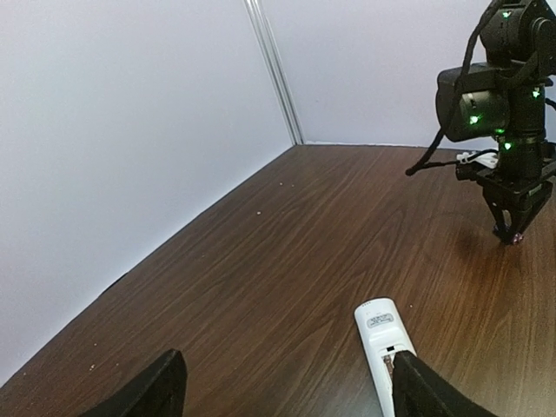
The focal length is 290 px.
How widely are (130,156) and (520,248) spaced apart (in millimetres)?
705

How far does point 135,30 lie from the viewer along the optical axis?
50.1 cm

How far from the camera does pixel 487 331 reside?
230 millimetres

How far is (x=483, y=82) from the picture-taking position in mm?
206

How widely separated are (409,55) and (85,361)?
875 mm

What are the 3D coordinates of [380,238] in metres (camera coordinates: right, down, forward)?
(0.138, 0.030, 0.404)

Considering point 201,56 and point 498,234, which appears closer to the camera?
point 498,234

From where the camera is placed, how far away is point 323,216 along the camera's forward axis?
497 millimetres

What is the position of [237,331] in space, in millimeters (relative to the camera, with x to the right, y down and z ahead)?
(-59, 142, 342)

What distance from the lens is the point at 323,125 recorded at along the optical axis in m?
0.831

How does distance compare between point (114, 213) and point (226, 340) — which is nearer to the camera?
point (226, 340)

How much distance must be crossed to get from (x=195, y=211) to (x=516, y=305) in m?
0.656

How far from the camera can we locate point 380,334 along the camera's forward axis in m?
0.256

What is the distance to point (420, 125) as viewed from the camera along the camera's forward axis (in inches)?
25.10

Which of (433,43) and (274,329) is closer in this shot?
(274,329)

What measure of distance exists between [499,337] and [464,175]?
0.213 metres

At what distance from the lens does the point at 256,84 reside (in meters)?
0.773

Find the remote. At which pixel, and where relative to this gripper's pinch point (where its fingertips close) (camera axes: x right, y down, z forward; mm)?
[380, 332], offset (92, 59, 165)
